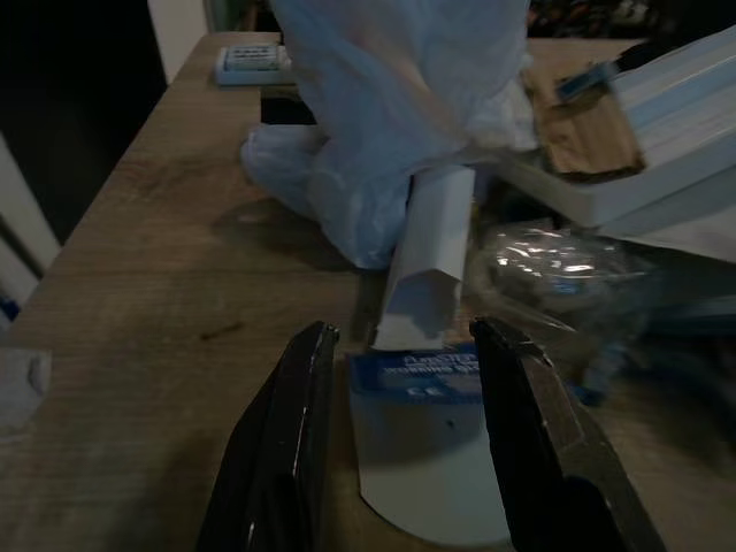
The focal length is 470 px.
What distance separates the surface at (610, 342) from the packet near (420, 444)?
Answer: Roughly 93 mm.
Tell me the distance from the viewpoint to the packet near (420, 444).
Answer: Around 151 mm.
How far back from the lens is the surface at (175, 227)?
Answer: Looks like 246 mm.
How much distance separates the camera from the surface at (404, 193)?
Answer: Roughly 209 mm from the viewpoint.
